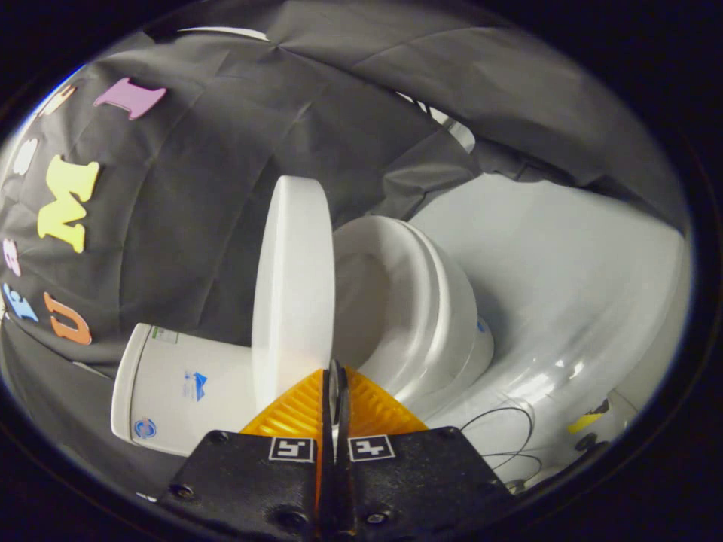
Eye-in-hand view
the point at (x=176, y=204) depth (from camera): 0.641 meters.
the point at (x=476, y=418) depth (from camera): 0.447 meters.
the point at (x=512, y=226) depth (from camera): 0.590 meters.
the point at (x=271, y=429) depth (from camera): 0.074 meters.
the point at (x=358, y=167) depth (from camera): 0.840 meters.
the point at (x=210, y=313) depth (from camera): 0.918 meters.
